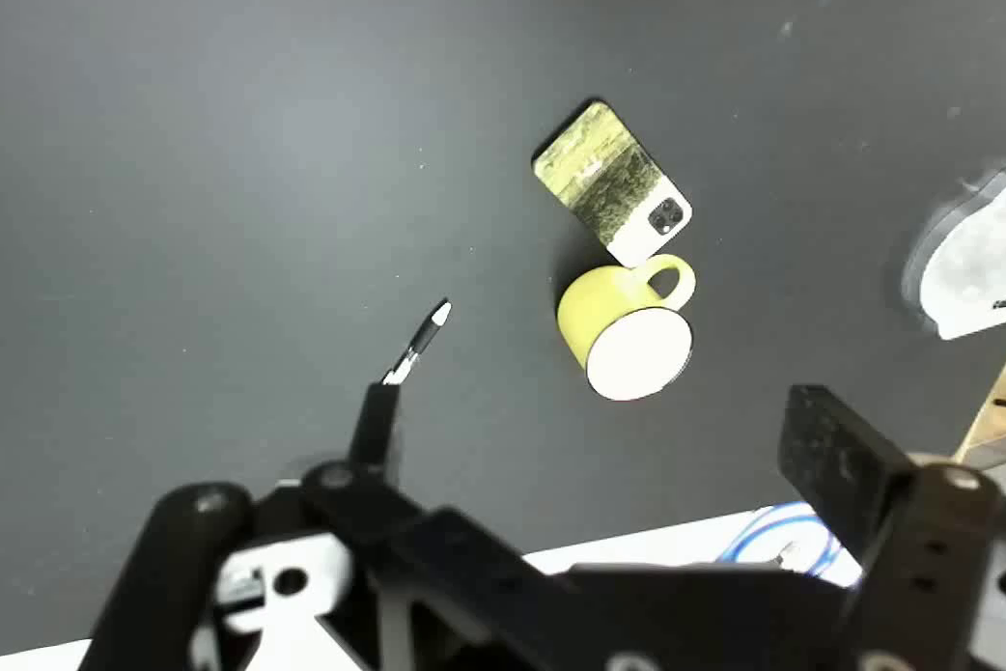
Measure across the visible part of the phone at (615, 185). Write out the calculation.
Physical size ≈ 7.5 cm
Opposite edges: (580, 220), (648, 154)
Apparent size = √((648 - 580)² + (220 - 154)²) = 95 px
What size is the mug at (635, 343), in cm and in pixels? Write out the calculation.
Physical size ≈ 11.3 cm
Opposite edges: (619, 267), (646, 395)
Apparent size = √((646 - 619)² + (395 - 267)²) = 131 px
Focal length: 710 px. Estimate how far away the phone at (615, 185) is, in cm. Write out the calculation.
Distance = focal length × physical size / apparent size = 710 × 7.5 / 95 = 56.1 cm
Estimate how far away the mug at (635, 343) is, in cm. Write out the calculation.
Distance = focal length × physical size / apparent size = 710 × 11.3 / 131 = 61.2 cm
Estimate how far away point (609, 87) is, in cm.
54.7
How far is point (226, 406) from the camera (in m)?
0.618
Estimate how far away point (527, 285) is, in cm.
62.8
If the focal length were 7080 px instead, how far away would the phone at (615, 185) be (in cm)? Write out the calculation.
Distance = focal length × physical size / apparent size = 7080 × 7.5 / 95 = 558.9 cm
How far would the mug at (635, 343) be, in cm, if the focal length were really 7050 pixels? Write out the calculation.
Distance = focal length × physical size / apparent size = 7050 × 11.3 / 131 = 608.1 cm
